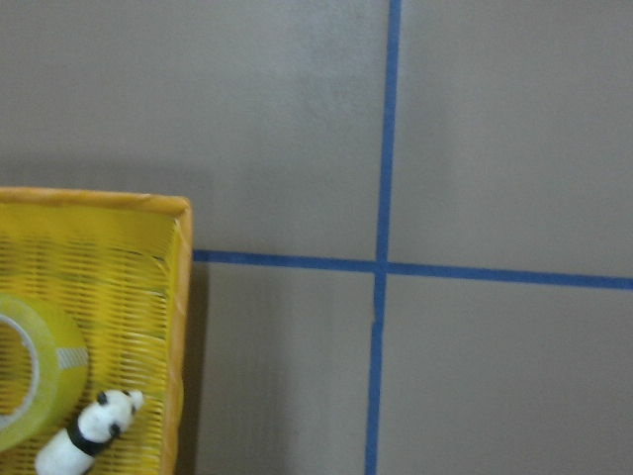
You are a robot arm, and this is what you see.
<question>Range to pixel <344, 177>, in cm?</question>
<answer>39.1 centimetres.</answer>
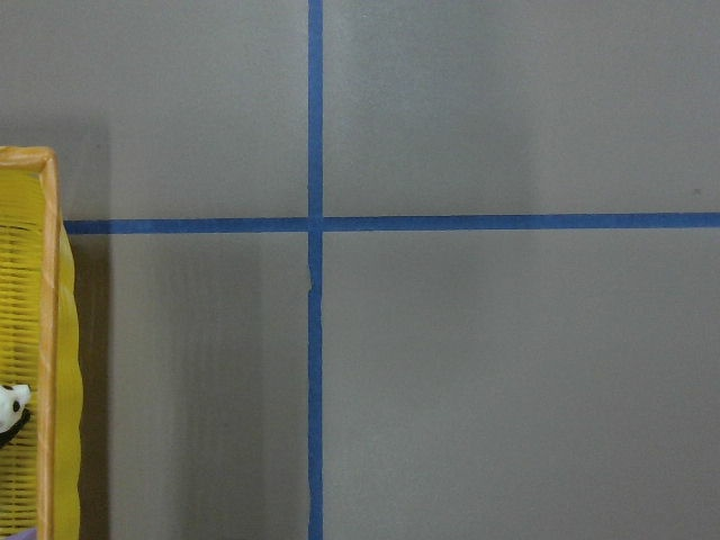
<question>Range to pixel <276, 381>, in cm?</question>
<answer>36.2 centimetres.</answer>
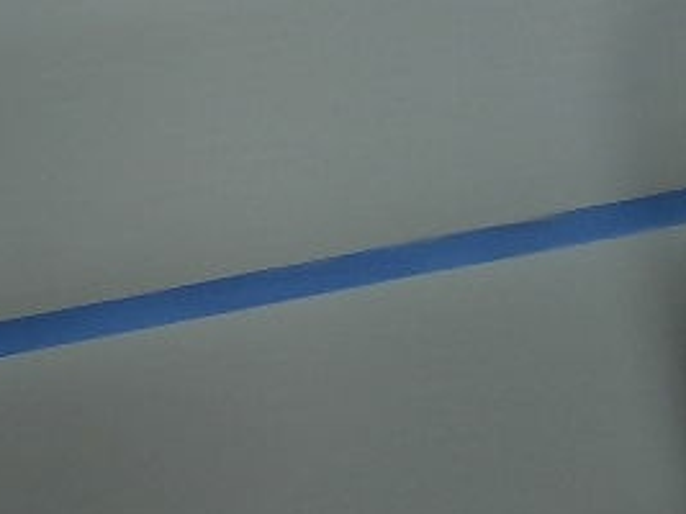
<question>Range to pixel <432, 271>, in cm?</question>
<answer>33.1 centimetres.</answer>
